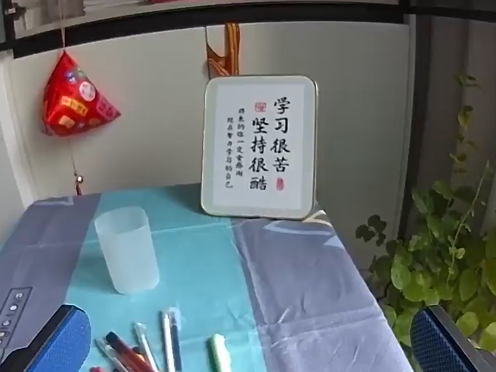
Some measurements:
Please compare the red pen at pixel <125, 353> and the cup at pixel <125, 241> and say which is nearer to the camera. -> The red pen
Guess the length of the cup at pixel <125, 241>. -> Approximately 4.5 inches
Please determine how far apart the cup at pixel <125, 241> and the red pen at pixel <125, 353> are. -> Approximately 5.3 inches
